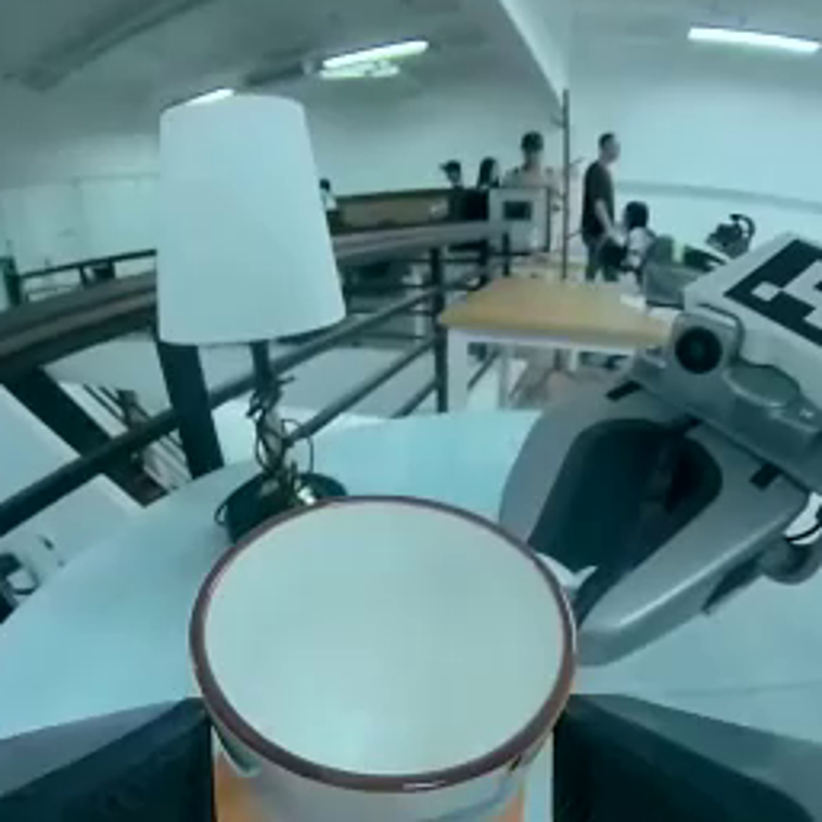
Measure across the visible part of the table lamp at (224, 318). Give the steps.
Real size ≈ 14.4 cm
Opposite edges: (160, 332), (342, 294)
Size in pixels = √((342 - 160)² + (332 - 294)²) = 186 px
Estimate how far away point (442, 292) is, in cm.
173.0
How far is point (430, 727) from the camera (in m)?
0.075
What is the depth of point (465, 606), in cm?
9.5
